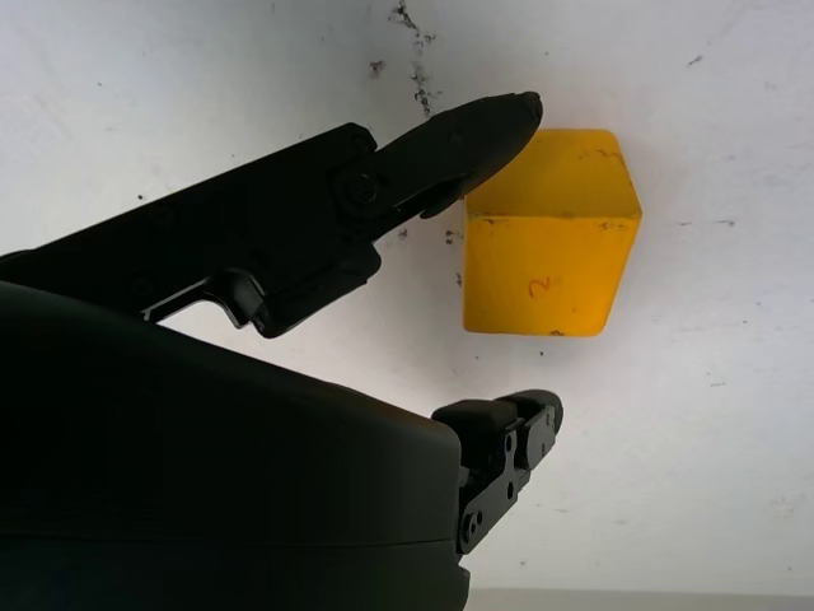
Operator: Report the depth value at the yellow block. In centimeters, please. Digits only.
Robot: 13.6
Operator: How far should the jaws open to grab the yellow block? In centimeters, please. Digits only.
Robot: 4.7
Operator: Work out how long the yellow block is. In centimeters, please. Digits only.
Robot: 6.6
